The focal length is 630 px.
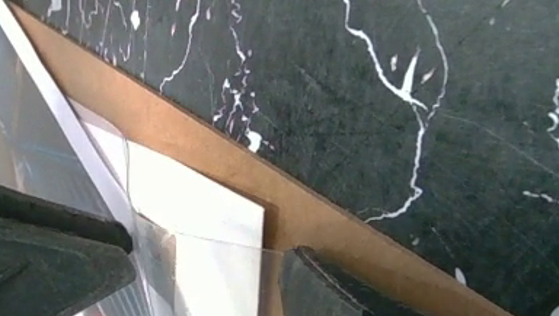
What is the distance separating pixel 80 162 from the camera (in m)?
0.26

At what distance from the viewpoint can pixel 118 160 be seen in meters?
0.23

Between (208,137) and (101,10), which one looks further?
(101,10)

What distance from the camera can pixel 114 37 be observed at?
0.23 m

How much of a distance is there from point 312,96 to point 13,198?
0.404 feet

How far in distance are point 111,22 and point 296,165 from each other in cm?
11.1

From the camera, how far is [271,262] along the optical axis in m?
0.17

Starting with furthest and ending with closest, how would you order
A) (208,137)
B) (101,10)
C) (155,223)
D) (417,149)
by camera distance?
(101,10)
(155,223)
(208,137)
(417,149)

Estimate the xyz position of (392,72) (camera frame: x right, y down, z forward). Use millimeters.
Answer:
(21, -17, 132)

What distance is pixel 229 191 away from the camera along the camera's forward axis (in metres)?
0.18

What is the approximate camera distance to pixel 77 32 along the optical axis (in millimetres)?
256

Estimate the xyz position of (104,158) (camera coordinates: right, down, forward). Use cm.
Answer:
(-6.9, 0.0, 24.3)

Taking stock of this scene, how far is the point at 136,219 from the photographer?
224 millimetres

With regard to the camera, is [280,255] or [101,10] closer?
[280,255]

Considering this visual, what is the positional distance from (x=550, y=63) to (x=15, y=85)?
28.6 centimetres

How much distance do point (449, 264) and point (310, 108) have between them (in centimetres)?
4.7

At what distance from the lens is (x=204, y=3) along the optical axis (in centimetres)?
18.2

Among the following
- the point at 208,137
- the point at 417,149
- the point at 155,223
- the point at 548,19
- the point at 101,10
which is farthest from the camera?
the point at 101,10

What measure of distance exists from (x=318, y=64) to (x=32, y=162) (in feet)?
0.71

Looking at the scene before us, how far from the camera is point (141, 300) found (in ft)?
0.75

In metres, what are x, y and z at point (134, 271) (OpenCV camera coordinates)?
(-0.048, 0.038, 0.206)

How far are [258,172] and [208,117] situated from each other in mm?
29

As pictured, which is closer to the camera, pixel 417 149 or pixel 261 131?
pixel 417 149
